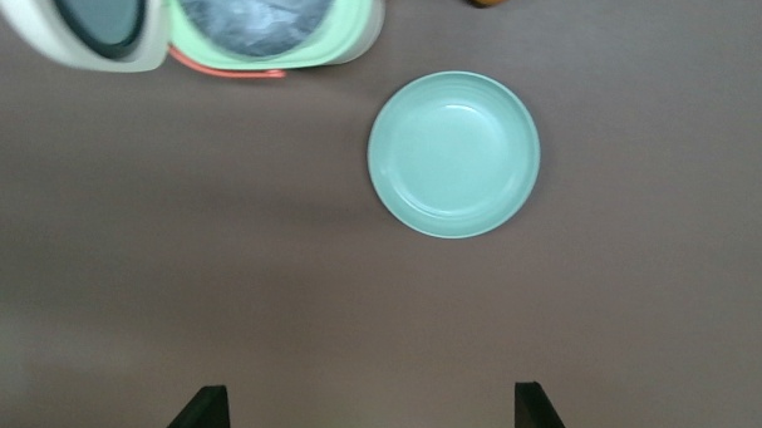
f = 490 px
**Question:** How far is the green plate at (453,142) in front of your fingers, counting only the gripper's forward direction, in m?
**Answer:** 0.435 m forward.

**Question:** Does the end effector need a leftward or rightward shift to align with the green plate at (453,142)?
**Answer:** My answer: right.

